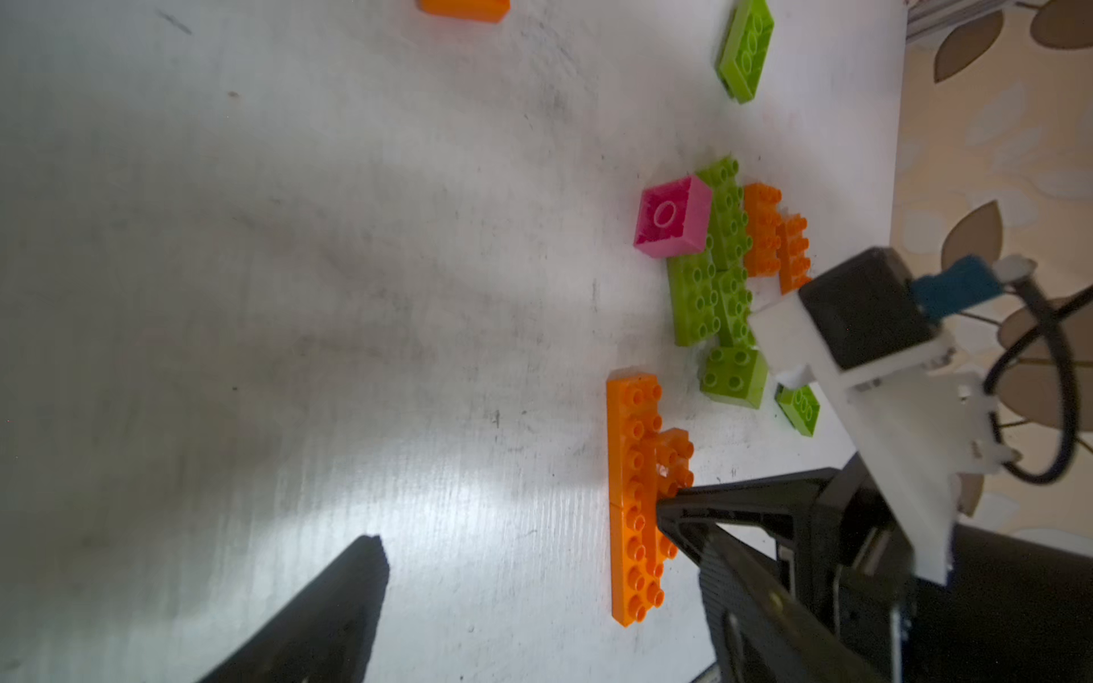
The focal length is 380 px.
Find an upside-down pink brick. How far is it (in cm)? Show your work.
Position in the image: (674, 219)
Edge pixels: (639, 211), (709, 222)
Span in pixels = √((709 - 639)² + (222 - 211)²) = 71 px
Real span ≈ 3.7 cm
Distance from the camera = focal length · real span / span in pixels = 380 · 3.7 / 71 = 19.8 cm
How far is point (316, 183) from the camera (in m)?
0.119
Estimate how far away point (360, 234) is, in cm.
12.7
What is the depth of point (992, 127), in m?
0.526
